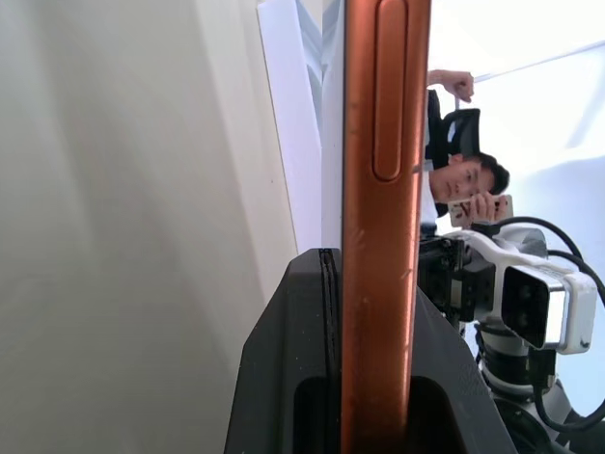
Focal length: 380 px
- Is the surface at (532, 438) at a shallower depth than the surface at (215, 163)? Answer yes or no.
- No
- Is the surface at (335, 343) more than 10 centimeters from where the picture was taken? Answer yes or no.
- No
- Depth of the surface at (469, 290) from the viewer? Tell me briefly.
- Approximately 24.9 centimeters.
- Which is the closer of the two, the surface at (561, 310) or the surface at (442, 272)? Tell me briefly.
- The surface at (561, 310), by the look of it.
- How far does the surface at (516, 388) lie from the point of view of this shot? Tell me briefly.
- 33.4 centimeters or so.
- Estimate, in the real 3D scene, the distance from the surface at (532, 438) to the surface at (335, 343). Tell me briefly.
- ~36.4 centimeters
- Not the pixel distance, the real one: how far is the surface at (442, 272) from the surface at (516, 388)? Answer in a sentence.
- It's about 16.4 centimeters.
